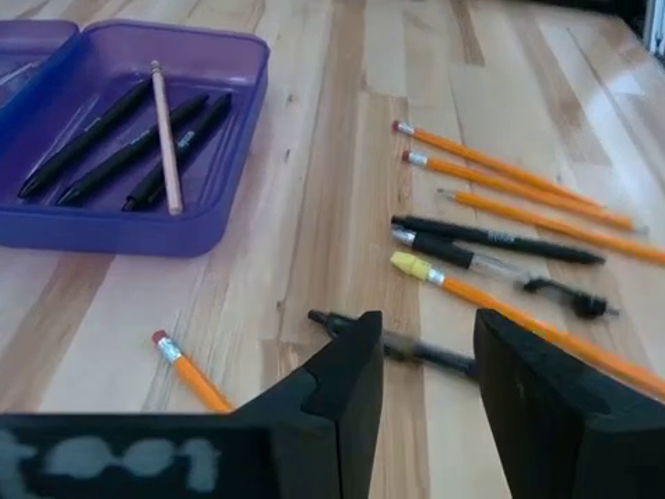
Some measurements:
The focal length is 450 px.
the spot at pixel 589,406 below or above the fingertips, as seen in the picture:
below
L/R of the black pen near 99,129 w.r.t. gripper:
left
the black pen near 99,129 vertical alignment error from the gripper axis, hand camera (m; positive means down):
-0.03
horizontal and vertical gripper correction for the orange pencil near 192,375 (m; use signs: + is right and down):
-0.10, 0.07
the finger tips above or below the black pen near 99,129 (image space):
below
